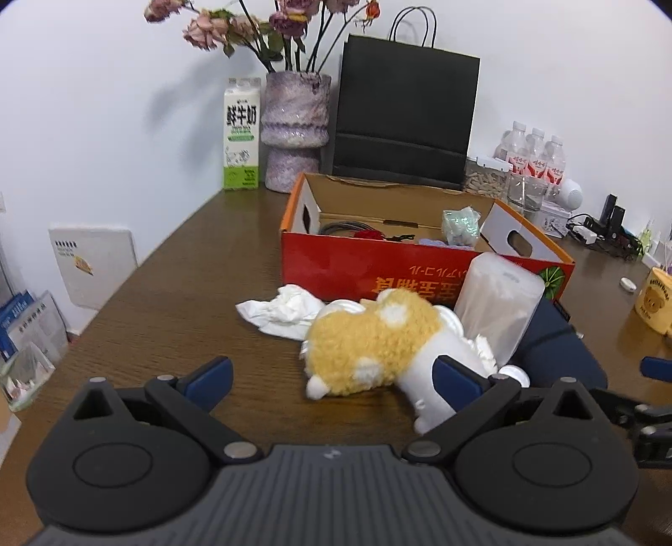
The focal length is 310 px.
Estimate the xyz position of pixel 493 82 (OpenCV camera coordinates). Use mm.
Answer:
(363, -451, 538)

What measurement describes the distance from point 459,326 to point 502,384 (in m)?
0.150

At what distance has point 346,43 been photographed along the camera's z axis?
0.450m

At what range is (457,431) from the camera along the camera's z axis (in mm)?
66

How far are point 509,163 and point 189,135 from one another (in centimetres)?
74.2

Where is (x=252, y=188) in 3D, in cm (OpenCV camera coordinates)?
(-16.6, -19.0, 61.1)

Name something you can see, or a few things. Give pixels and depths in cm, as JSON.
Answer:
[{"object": "flower vase", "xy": [292, 130], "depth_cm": 51.9}, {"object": "milk carton", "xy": [242, 139], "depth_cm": 55.5}, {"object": "red cardboard box", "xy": [357, 269], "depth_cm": 28.3}, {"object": "black paper bag", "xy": [403, 114], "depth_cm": 51.0}]

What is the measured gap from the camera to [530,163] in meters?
0.587

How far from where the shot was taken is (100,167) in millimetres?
670

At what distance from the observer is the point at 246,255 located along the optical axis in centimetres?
37.6

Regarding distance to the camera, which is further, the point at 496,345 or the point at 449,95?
the point at 449,95

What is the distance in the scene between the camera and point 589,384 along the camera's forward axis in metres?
0.183

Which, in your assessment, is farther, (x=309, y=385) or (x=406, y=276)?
(x=406, y=276)

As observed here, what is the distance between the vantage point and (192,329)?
25.7cm

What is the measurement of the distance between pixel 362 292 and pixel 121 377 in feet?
0.749

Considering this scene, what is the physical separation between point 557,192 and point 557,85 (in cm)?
28.1

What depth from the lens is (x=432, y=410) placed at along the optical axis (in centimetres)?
17.4

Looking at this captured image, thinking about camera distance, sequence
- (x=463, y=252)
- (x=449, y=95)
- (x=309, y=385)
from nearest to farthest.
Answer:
(x=309, y=385) < (x=463, y=252) < (x=449, y=95)
